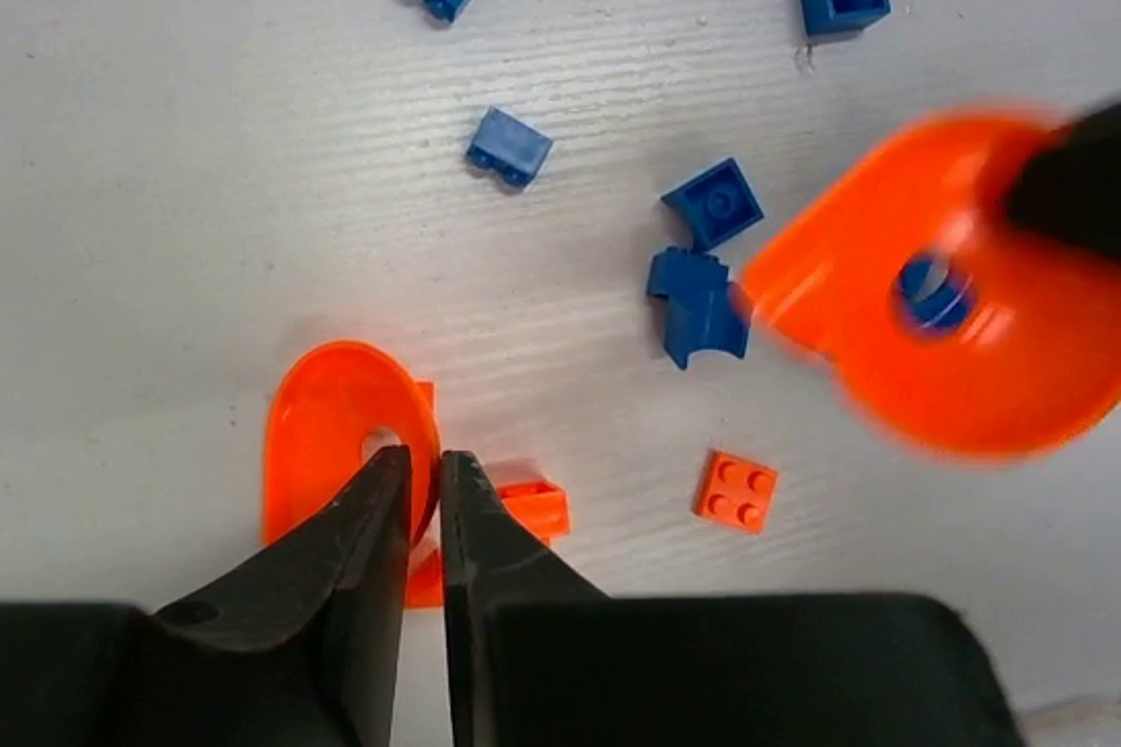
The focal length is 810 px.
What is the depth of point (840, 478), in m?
0.196
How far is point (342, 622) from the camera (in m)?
0.076
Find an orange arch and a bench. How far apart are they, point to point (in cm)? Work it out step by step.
Orange arch: at (321, 433), depth ≈ 17.2 cm
Bench: at (116, 184), depth ≈ 16.8 cm
Gap in the image plane ≈ 6.8 cm
Depth gap = 17.2 - 16.8 = 0.4 cm
Distance = √(gap in the image plane² + depth gap²) = √(6.8² + 0.4²) = 6.8 cm
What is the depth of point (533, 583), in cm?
8.4
